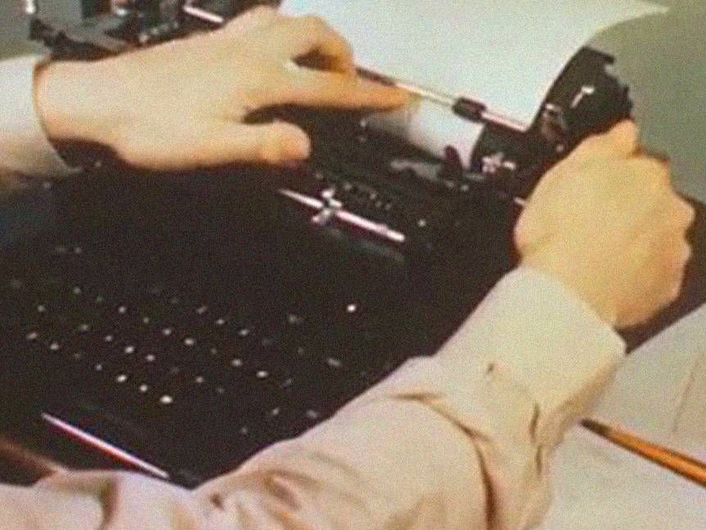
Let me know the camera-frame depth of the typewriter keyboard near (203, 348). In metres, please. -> approximately 1.472 m
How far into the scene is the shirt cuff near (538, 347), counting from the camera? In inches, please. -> approximately 50.9 in
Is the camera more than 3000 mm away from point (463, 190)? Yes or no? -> no
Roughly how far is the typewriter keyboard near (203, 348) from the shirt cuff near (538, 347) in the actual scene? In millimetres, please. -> approximately 242 mm
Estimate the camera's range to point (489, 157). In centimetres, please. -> approximately 146.5 cm
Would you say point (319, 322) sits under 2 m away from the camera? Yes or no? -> yes
